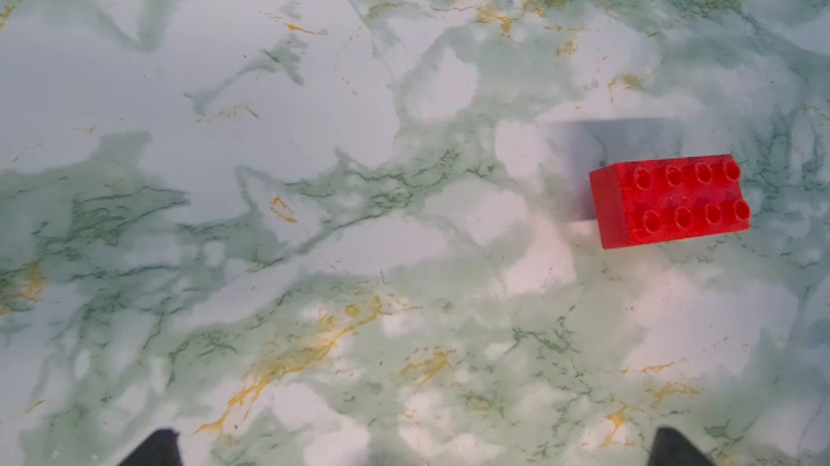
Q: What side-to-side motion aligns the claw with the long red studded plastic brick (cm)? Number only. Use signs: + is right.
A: 10.9
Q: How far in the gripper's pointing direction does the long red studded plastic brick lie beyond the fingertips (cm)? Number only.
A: 12.6
